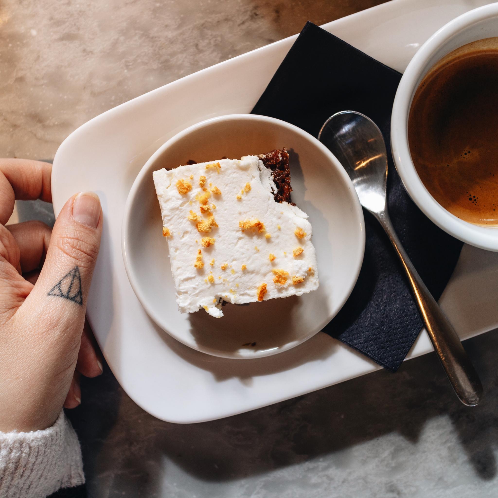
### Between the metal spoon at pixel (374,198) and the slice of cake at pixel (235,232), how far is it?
~2.5 in

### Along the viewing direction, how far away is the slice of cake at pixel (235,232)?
~8.1 in

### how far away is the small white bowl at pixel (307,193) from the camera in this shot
~9.0 in

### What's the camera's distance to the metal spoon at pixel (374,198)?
~8.7 in

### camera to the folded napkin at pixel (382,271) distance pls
~8.8 in

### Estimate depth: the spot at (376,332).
~8.7 in

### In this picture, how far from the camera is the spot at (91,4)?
~10.1 in

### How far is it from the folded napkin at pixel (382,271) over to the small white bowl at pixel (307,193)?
~1.8 in

